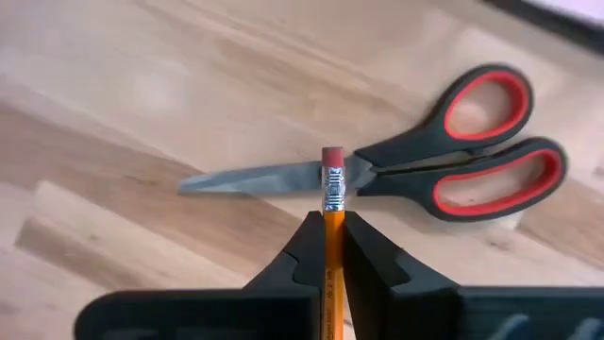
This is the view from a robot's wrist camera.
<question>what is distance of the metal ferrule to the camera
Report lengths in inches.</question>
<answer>3.9</answer>
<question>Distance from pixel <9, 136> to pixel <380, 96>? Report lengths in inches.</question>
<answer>7.7</answer>
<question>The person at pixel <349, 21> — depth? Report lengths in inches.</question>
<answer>Can't see any person</answer>
